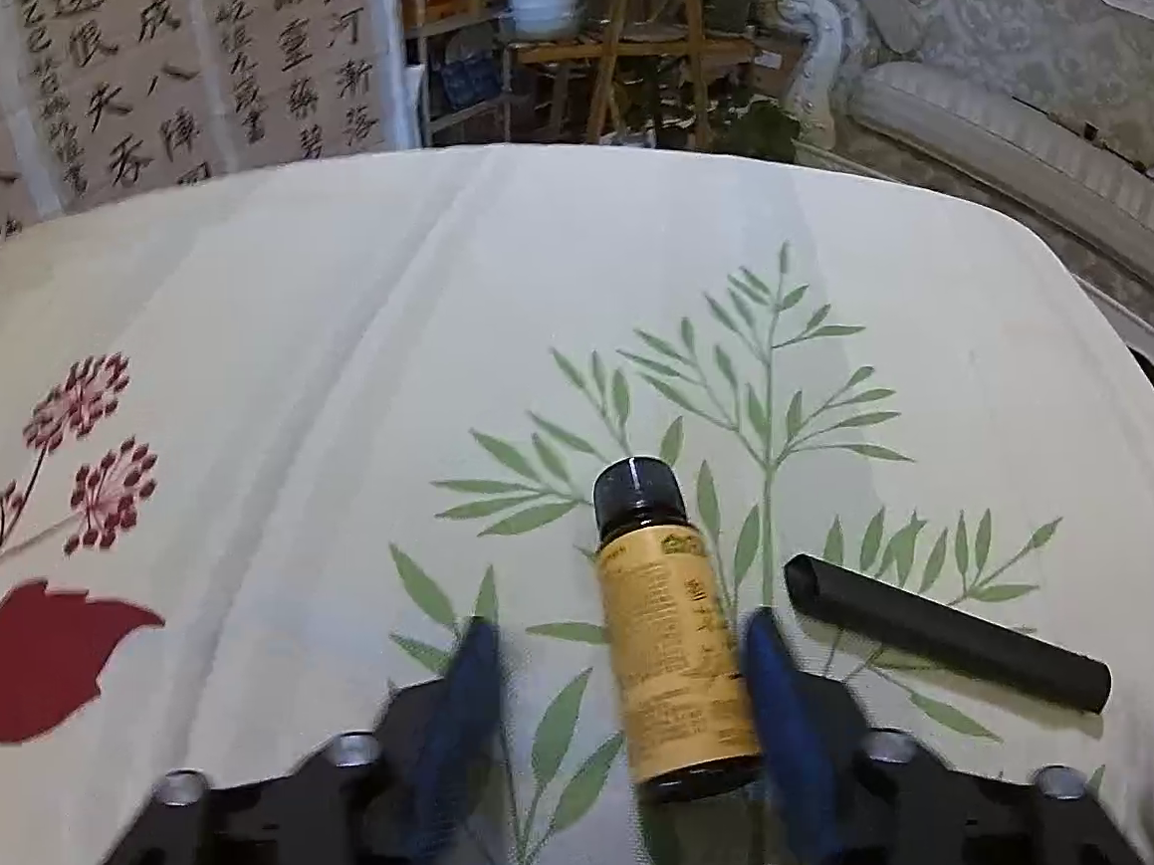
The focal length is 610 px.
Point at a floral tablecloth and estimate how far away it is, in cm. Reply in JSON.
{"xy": [292, 369], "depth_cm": 18.1}
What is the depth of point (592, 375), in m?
0.184
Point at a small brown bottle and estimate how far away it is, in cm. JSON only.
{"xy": [679, 658], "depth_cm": 10.8}
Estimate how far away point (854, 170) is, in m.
1.417
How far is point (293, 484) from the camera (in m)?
0.152
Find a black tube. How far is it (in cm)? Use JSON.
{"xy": [945, 633], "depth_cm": 12.8}
